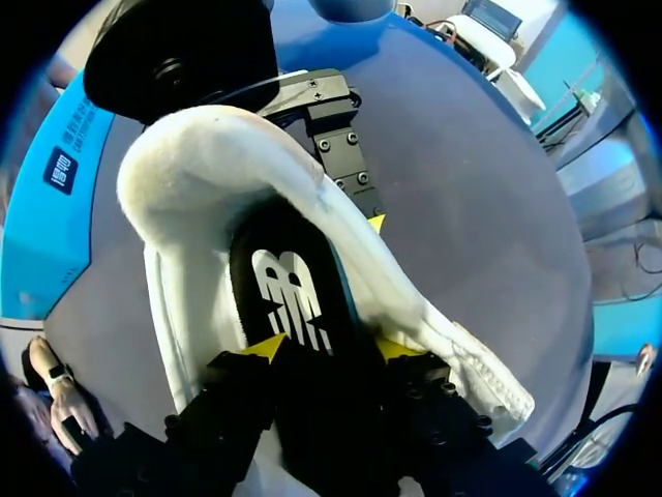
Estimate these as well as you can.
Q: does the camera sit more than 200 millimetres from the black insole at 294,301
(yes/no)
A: no
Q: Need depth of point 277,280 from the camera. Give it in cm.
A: approx. 10.4 centimetres
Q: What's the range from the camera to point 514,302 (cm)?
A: approx. 14.4 centimetres
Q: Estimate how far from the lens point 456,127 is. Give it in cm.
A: approx. 17.7 centimetres
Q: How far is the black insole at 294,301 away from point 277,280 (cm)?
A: approx. 1.3 centimetres
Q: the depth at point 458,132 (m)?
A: approx. 0.176 metres
